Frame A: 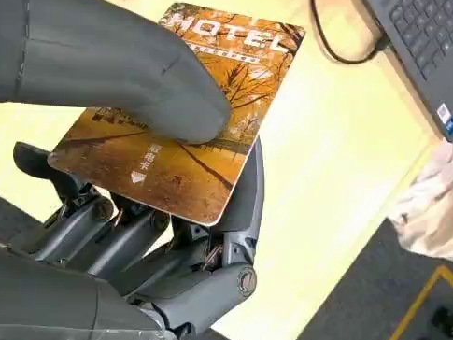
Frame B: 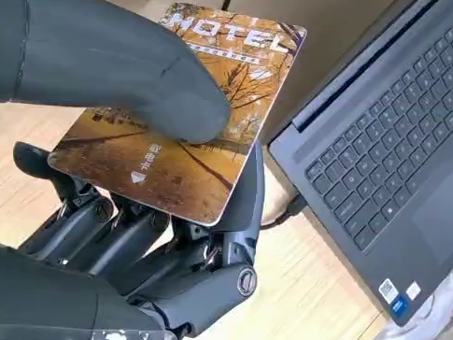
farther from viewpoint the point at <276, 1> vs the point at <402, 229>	The point at <402, 229>
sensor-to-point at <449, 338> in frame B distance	0.69 meters
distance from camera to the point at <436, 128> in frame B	0.41 meters
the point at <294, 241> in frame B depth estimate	0.38 meters
